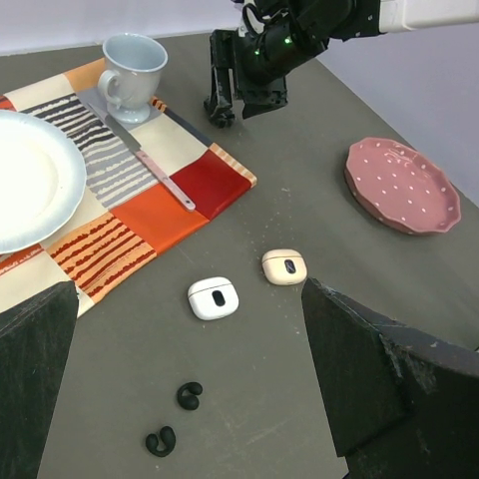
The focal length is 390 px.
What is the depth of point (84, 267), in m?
0.42
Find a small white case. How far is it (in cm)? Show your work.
Location: (213, 296)
Opposite edges: (191, 304), (235, 293)
Apparent span = √((235 − 191)² + (304 − 293)²) = 45 px
Physical span ≈ 5.1 cm
Depth = focal length × physical span ÷ apparent span = 390 × 5.1 ÷ 45 = 44.2 cm
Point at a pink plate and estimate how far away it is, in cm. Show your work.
Location: (394, 182)
Opposite edges: (351, 148), (450, 227)
Apparent span = √((450 − 351)² + (227 − 148)²) = 127 px
Physical span ≈ 19.2 cm
Depth = focal length × physical span ÷ apparent span = 390 × 19.2 ÷ 127 = 59.0 cm
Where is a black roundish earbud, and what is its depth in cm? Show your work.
Location: (168, 438)
Opposite edges: (148, 449), (175, 436)
Apparent span = √((175 − 148)² + (449 − 436)²) = 30 px
Physical span ≈ 2.6 cm
Depth = focal length × physical span ÷ apparent span = 390 × 2.6 ÷ 30 = 33.8 cm
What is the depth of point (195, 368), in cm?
39.6
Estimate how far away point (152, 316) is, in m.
0.42
